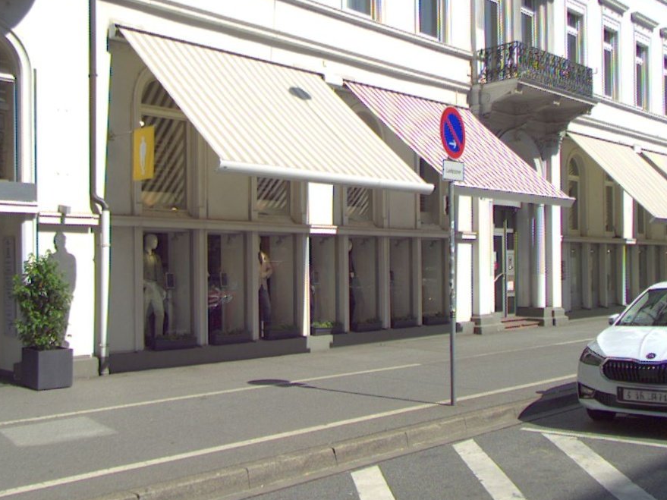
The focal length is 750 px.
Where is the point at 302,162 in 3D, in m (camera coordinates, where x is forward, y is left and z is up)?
(10.33, 0.45, 1.14)

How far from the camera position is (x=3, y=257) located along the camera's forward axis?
1024 centimetres

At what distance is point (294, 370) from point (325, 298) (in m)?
3.84

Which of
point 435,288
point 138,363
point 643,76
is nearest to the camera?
point 138,363

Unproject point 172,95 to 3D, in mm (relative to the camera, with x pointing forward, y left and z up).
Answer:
(9784, 2132, 1967)

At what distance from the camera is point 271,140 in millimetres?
10452

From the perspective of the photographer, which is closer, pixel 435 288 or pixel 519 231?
pixel 435 288

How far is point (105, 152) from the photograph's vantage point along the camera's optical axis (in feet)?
35.2

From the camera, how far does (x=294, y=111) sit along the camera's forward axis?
12.0 metres

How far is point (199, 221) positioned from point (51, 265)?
9.91 ft

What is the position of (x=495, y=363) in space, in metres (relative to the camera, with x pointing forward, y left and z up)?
(12.46, -2.54, -1.75)

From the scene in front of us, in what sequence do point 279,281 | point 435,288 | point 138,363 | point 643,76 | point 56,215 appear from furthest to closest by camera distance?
1. point 643,76
2. point 435,288
3. point 279,281
4. point 138,363
5. point 56,215

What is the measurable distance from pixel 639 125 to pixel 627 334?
18.8 metres

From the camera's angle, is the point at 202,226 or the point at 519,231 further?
the point at 519,231

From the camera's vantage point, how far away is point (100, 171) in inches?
421

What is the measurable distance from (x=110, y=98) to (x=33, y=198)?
6.51 ft

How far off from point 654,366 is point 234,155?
201 inches

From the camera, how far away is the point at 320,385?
9830 mm

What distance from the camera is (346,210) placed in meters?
14.8

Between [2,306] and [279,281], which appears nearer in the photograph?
[2,306]

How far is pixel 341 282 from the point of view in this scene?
14715 millimetres

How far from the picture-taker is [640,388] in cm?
765

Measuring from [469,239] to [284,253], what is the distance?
5507 millimetres
